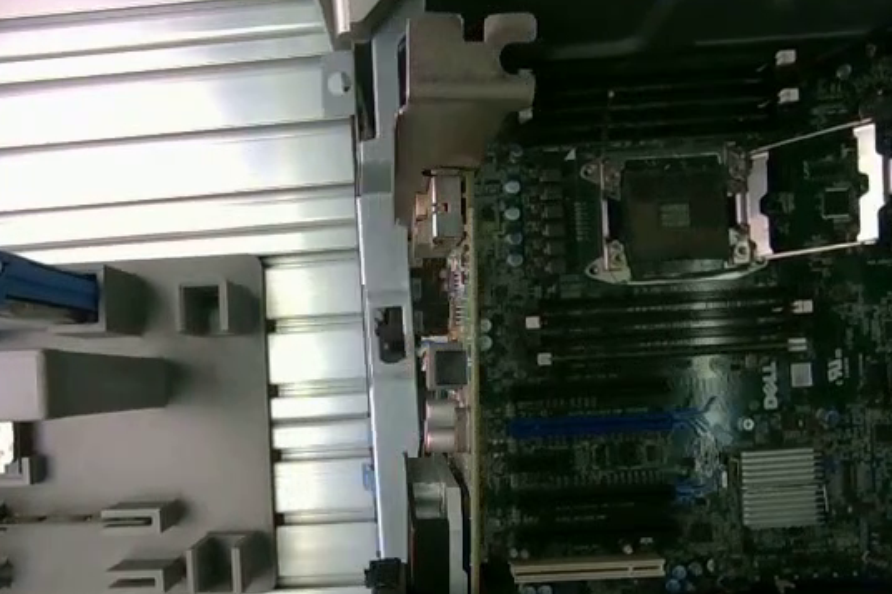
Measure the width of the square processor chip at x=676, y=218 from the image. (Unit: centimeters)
around 5.8 centimetres
